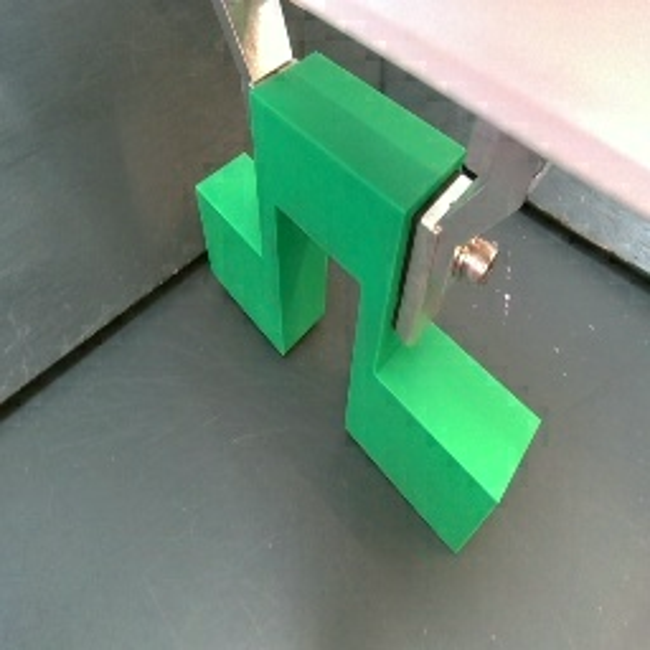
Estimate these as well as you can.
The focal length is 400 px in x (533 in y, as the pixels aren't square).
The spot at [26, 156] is 61 mm above the table.
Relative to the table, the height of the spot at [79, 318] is 15 mm.
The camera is 164 mm above the table.
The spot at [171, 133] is 46 mm above the table.
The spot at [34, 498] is 0 mm above the table.
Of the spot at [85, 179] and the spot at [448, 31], the spot at [448, 31] is higher.
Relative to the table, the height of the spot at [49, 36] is 86 mm.
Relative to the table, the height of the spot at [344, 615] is 0 mm.
